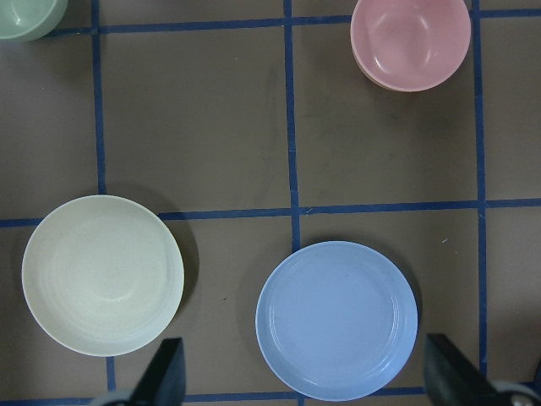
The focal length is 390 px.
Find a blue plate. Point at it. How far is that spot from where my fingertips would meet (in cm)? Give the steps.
Where the fingertips would meet: at (301, 344), depth: about 16.0 cm
Blue plate: at (336, 319), depth: about 50.6 cm
Ahead = object depth - fingertip depth = 50.6 - 16.0 = 34.6 cm
Right of the fingertips: about 7.1 cm
Down from the fingertips: about 9.2 cm
Total distance = sqrt(ahead^2 + right^2 + down^2) = sqrt(34.6^2 + 7.1^2 + 9.2^2) = 36.5 cm
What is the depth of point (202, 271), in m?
0.51
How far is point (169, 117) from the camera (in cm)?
50.2
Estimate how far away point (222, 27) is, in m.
0.50
